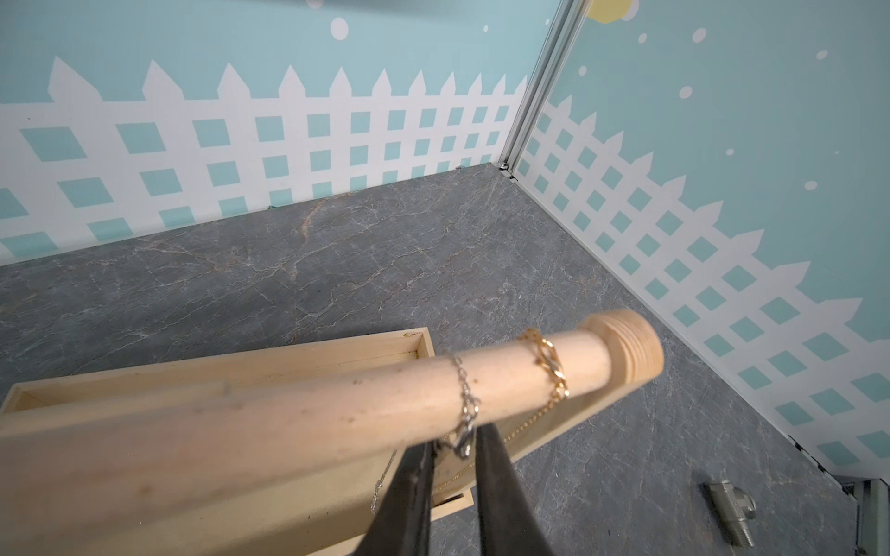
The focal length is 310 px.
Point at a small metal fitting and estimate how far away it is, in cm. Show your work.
Location: (729, 505)
Opposite edges: (719, 519), (754, 503)
Apparent size = sqrt((754 - 719)**2 + (519 - 503)**2) = 38 px
True size ~ 3.9 cm
Distance = focal length * true size / apparent size = 310 * 3.9 / 38 = 31.8 cm
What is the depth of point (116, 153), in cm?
31.4
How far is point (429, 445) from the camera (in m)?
0.083
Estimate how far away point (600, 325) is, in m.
0.096
